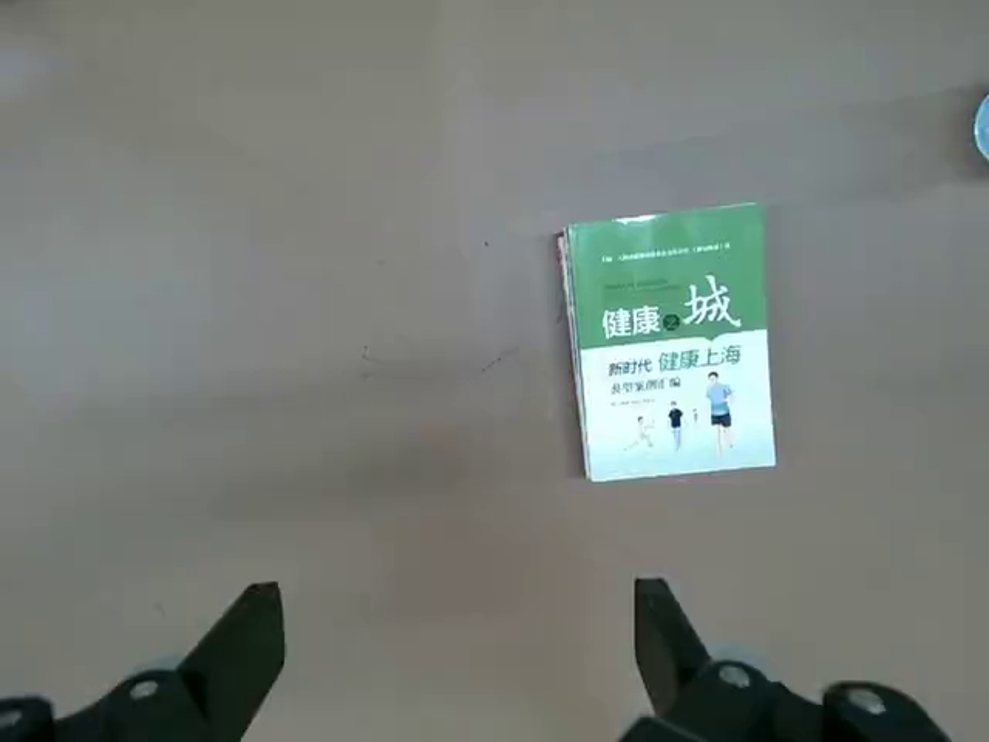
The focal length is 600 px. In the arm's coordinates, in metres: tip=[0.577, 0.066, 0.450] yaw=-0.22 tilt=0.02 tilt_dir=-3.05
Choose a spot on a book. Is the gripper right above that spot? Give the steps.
Book: at (665, 289)
Going straight down, the gripper lands at: (500, 374)
Offset right in the picture ≈ 0.150 m
Offset up in the picture ≈ 0.082 m
Picture right, in the arm's axes = (cos(yaw), sin(yaw)) = (cos(-0.22), sin(-0.22)) = (0.976, -0.218)
Picture up, in the arm's axes = (-sin(yaw), cos(yaw)) = (0.218, 0.976)
Move = offset right × picture right + offset up × picture up = 0.150 × (0.976, -0.218) + 0.082 × (0.218, 0.976) = (0.164, 0.047) m
New position = tip + move = (0.577, 0.066) + (0.164, 0.047) = (0.741, 0.113) m
Length of the move = √(0.164² + 0.047²) = 0.171 m
Lined up (within 0.02 m)? 0.171 ≥ 0.02, so no
